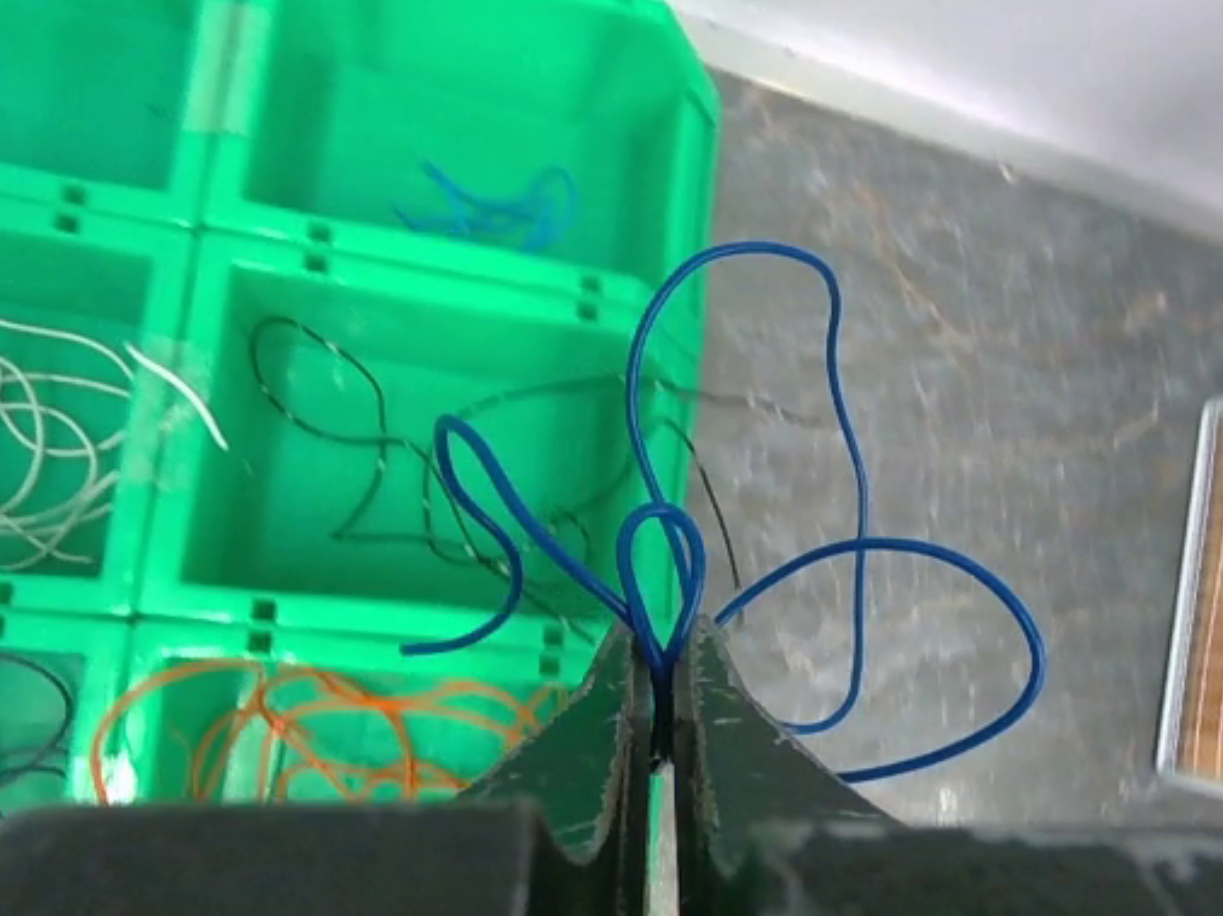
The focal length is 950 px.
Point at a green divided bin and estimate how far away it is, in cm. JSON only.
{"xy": [97, 276], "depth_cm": 30.5}
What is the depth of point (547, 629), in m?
0.310
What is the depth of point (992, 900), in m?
0.032
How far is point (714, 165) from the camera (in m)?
0.437
